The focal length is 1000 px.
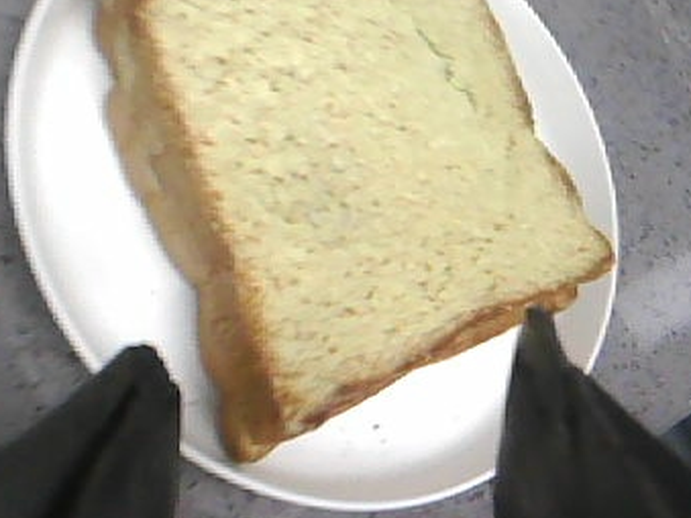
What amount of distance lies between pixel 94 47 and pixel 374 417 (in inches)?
4.85

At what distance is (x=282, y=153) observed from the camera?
0.772 feet

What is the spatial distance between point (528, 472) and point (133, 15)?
0.521 ft

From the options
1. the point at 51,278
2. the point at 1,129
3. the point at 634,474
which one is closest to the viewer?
the point at 634,474

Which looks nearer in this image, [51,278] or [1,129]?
[51,278]

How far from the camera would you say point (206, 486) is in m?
0.249

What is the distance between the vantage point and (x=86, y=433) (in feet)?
0.311

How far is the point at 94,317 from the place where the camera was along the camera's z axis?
0.787 ft

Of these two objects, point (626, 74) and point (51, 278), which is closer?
point (51, 278)

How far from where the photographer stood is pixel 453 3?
275mm

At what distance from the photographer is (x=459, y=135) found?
0.263 meters

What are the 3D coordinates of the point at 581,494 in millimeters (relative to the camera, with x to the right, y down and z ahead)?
(23, 23, 98)

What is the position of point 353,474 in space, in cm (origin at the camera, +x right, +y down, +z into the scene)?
(0.2, 5.4, 25.8)

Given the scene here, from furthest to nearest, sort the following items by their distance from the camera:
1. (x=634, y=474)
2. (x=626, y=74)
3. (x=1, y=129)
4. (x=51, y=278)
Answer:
(x=626, y=74), (x=1, y=129), (x=51, y=278), (x=634, y=474)

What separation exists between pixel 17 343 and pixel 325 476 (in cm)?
8.0

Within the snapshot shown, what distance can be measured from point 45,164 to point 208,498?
3.55 inches

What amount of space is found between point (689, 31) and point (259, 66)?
0.735ft

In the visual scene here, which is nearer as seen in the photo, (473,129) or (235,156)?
(235,156)

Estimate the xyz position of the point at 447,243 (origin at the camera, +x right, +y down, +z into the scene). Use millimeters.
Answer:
(26, -4, 251)

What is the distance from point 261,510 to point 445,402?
0.060 meters

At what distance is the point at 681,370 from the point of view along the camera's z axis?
334 mm

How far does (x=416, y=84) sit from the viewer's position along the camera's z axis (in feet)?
0.852

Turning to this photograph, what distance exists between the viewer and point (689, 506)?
0.085 metres
